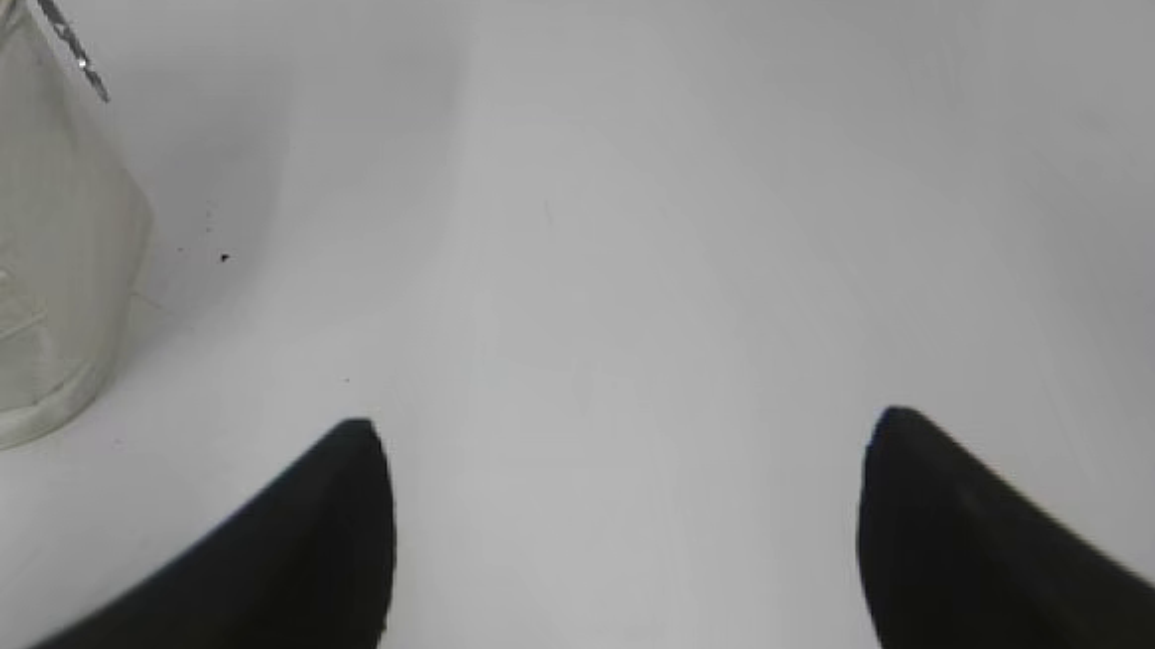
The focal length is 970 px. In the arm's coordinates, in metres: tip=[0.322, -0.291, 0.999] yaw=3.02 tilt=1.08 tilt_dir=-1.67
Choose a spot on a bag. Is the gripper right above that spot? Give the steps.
Bag: at (50, 251)
Spot straight below the gripper: below the image
Offset right in the image ≈ -0.200 m
Offset up in the image ≈ 0.165 m
Image right, in the arm's axes = (cos(yaw), sin(yaw)) = (cos(3.02), sin(3.02)) = (-0.993, 0.121)
Image up, in the arm's axes = (-sin(yaw), cos(yaw)) = (-0.121, -0.993)
Move = offset right * image right + offset up * image up = -0.200 * (-0.993, 0.121) + 0.165 * (-0.121, -0.993) = (0.179, -0.188) m
Target = tip + move = (0.322, -0.291) + (0.179, -0.188) = (0.501, -0.479) m
Length of the move = sqrt(0.179^2 + (-0.188)^2) = 0.260 m
Lined up (within 0.02 m)? 0.260 >= 0.02, so no
